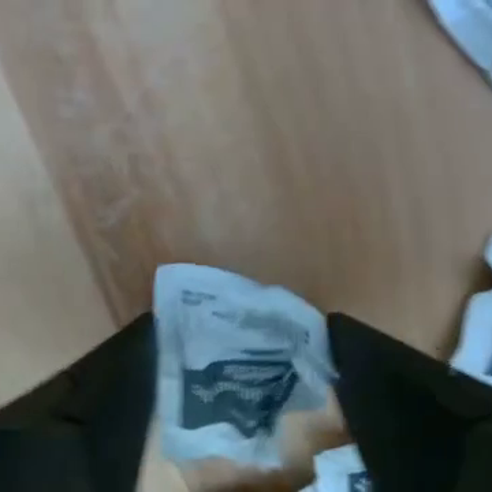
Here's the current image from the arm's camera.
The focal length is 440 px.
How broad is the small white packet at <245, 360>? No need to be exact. 4 centimeters
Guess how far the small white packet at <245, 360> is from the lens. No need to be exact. 10 centimeters
